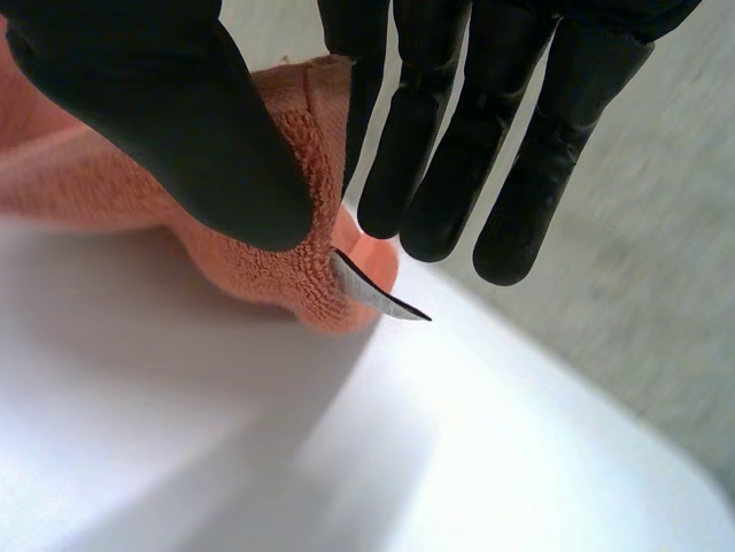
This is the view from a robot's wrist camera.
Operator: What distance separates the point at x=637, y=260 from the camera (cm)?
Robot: Somewhere near 56.0cm.
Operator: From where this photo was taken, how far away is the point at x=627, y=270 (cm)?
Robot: About 56.7cm.
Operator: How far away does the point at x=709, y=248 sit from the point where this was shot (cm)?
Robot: I'd estimate 52.7cm.
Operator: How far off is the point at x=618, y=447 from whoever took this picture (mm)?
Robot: Roughly 477mm.
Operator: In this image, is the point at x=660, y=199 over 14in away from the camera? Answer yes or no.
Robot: Yes.
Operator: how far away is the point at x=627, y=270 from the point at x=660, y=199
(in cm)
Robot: That's roughly 9.3cm.
